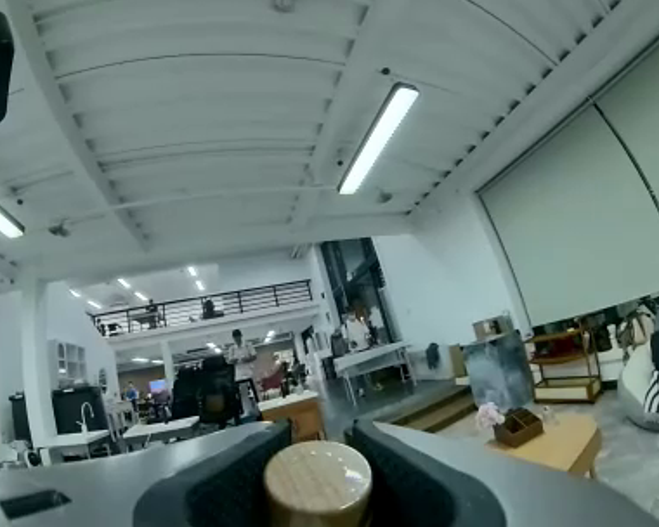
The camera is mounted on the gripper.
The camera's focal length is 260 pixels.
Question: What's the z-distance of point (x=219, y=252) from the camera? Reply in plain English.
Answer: Around 3.2m.

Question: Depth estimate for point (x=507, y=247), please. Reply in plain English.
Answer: About 3.0m from the camera.

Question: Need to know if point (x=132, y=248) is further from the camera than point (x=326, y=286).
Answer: No.

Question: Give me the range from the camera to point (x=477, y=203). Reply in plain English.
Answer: Point (x=477, y=203) sits about 3.2m away.

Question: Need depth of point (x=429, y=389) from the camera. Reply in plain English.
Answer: The camera is 3.5m from point (x=429, y=389).

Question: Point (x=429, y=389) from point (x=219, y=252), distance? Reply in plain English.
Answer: Looks like 3.6m.

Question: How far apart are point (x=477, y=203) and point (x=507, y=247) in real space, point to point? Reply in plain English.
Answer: My estimate is 0.7m.

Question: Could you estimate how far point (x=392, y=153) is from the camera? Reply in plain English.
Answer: It's 2.7m away.

